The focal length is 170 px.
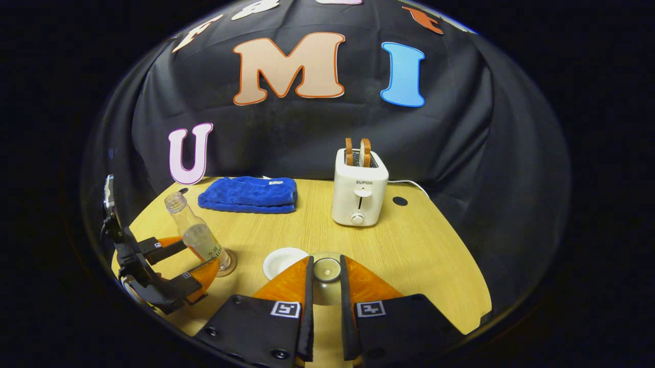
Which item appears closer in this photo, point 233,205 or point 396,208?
point 233,205

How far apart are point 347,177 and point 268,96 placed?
17.03 inches

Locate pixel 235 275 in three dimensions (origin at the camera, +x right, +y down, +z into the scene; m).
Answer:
(-0.194, 0.203, 0.255)

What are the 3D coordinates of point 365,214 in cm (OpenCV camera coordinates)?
(8.9, 7.2, 39.2)

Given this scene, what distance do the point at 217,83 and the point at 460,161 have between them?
41.35 inches

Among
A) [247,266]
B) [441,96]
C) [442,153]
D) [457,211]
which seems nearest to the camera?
[247,266]

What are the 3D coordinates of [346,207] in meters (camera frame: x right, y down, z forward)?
(0.042, 0.051, 0.388)

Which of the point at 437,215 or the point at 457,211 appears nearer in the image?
the point at 437,215

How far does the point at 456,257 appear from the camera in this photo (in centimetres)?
29.4

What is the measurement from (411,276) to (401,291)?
0.153 feet

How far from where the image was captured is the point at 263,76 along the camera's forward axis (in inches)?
15.82

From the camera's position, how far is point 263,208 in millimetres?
456

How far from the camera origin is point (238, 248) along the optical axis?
32.4 cm

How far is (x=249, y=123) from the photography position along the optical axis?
527 mm

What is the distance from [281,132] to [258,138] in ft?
0.319

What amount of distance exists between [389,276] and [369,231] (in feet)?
0.501

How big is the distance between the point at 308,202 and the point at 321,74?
0.488 m

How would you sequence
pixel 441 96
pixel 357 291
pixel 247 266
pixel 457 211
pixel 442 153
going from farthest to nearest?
pixel 457 211 → pixel 442 153 → pixel 441 96 → pixel 247 266 → pixel 357 291

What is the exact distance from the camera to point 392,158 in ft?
1.881

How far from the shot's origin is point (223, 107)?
46.4 cm

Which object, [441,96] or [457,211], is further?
[457,211]

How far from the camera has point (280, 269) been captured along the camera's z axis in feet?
0.817

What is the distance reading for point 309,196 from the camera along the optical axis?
558mm
